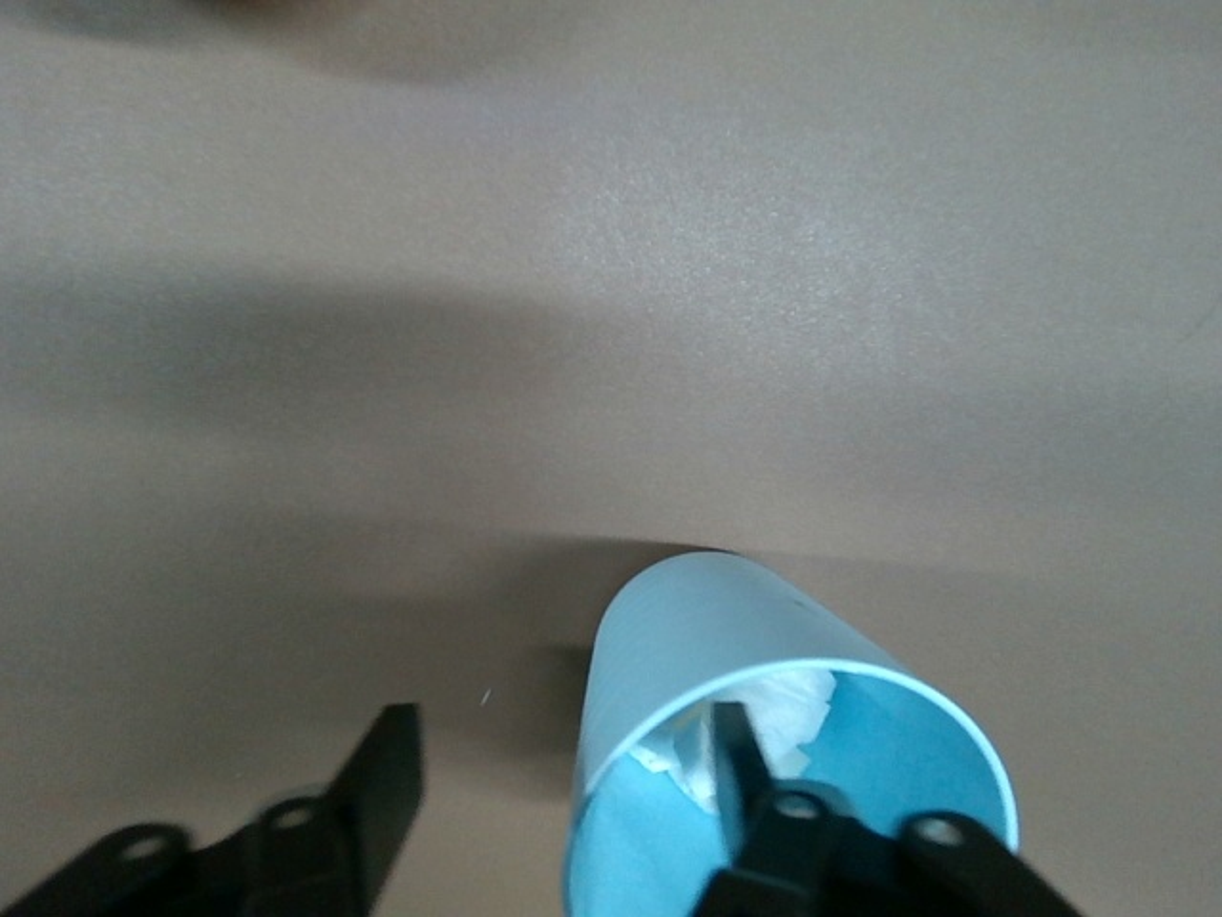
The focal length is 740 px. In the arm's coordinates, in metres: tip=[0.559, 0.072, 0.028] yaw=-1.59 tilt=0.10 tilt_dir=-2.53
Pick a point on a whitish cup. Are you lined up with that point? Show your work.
Whitish cup: pixel (736, 639)
Spot straight below the gripper: (567, 730)
Gap right in the image ~ 0.029 m
Gap up in the image ~ 0.036 m
Image right, in the arm's axes = (cos(yaw), sin(yaw)) = (cos(-1.59), sin(-1.59)) = (-0.019, -1.000)
Image up, in the arm's axes = (-sin(yaw), cos(yaw)) = (1.000, -0.019)
Move = gap right * image right + gap up * image up = 0.029 * (-0.019, -1.000) + 0.036 * (1.000, -0.019) = (0.035, -0.030) m
Goal = tip + move = (0.559, 0.072) + (0.035, -0.030) = (0.594, 0.042) m
Length of the move = sqrt(0.035**2 + (-0.030)**2) = 0.046 m
Lined up (within 0.02 m)? 0.046 >= 0.02, so no
